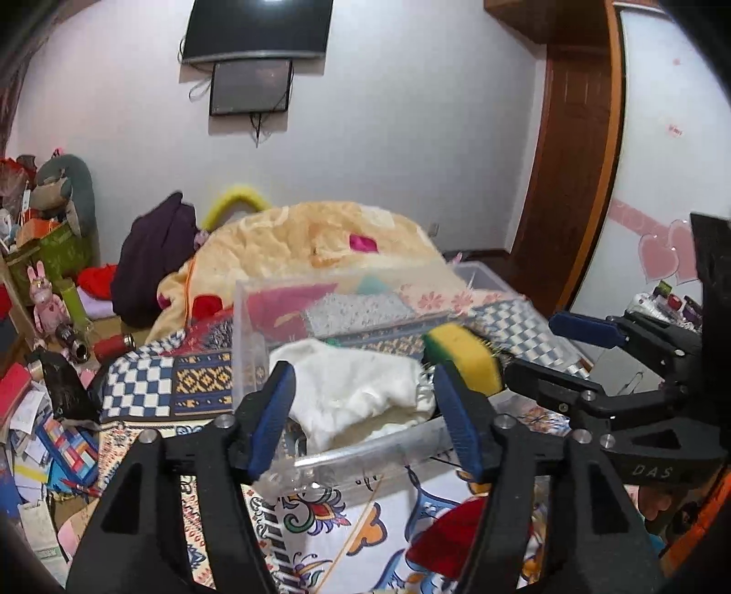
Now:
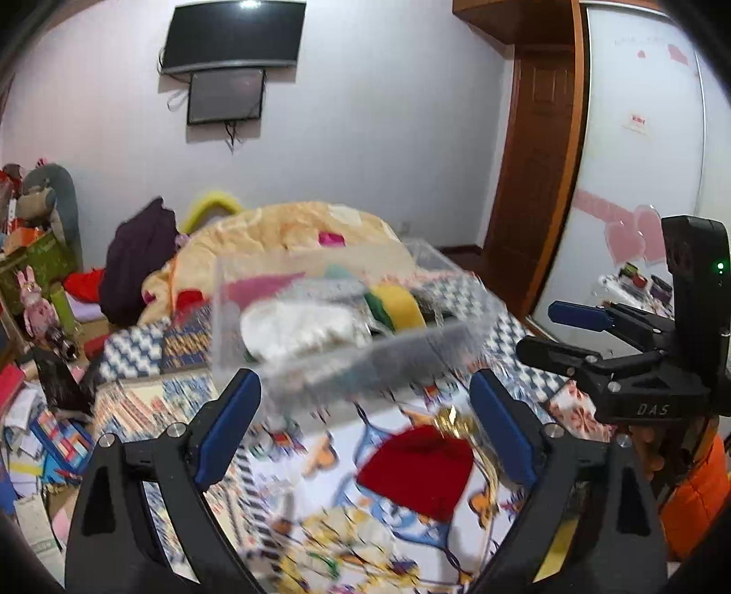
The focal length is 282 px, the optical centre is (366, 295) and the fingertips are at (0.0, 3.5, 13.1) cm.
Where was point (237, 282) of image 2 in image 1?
[261, 293]
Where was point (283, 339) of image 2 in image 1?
[329, 405]
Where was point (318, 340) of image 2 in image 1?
[374, 409]
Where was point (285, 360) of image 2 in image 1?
[331, 436]
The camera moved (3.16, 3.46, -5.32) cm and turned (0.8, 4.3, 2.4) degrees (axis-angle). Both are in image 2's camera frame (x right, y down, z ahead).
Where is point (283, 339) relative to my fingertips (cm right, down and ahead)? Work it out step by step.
Match in image 1: (329, 405)
Lens distortion: small
Without the rotation = (329, 405) rotated by (-0.8, -4.3, -2.4) degrees = (312, 413)
Parallax in y = 413 - 339 = 74 px
Pixels from centre = 413 - 295 = 118 px
Depth = (focal length * move down - pixels from centre * move ahead) / parallax = (282 * 3.46 - 118 * (-5.32)) / 74 = (975.72 - (-627.76)) / 74 = 1603.48 / 74 = 21.7 cm
Right of the camera ≈ -6.6 cm
Down from the camera ≈ 3.6 cm
Offset = (right, down, depth) - fingertips = (-6.6, 3.6, 21.7) - (0.0, 3.5, 13.1) = (-6.6, 0.1, 8.6) cm
Between the fingers? no
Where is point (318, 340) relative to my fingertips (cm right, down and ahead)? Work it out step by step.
Match in image 1: (374, 409)
Lens distortion: small
Without the rotation = (374, 409) rotated by (-0.8, -4.3, -2.4) degrees = (358, 414)
Parallax in y = 414 - 340 = 74 px
Pixels from centre = 414 - 295 = 119 px
Depth = (focal length * move down - pixels from centre * move ahead) / parallax = (282 * 3.46 - 119 * (-5.32)) / 74 = (975.72 - (-633.08)) / 74 = 1608.8 / 74 = 21.7 cm
Right of the camera = (x - centre x) * depth / focal length = (318 - 366) * 21.7 / 282 = -3.7 cm
Down from the camera = (y - centre y) * depth / focal length = (340 - 295) * 21.7 / 282 = 3.5 cm
Offset = (right, down, depth) - fingertips = (-3.7, 3.5, 21.7) - (0.0, 3.5, 13.1) = (-3.7, 0.0, 8.6) cm
Between the fingers? no
